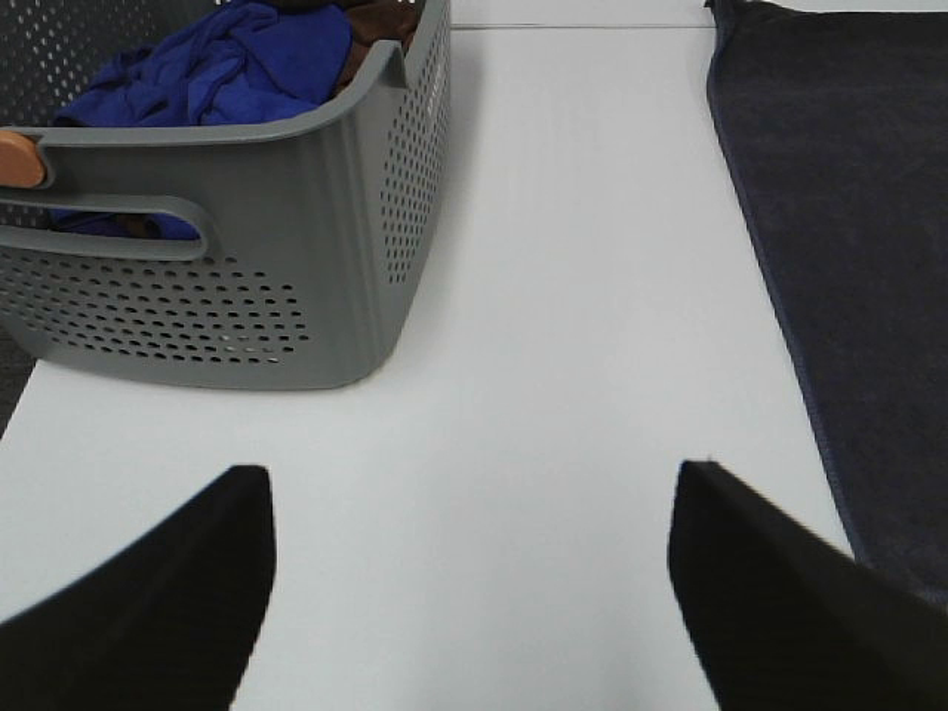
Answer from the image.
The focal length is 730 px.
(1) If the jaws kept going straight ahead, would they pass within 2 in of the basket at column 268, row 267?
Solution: no
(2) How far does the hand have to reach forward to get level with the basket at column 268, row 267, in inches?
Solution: 8.8
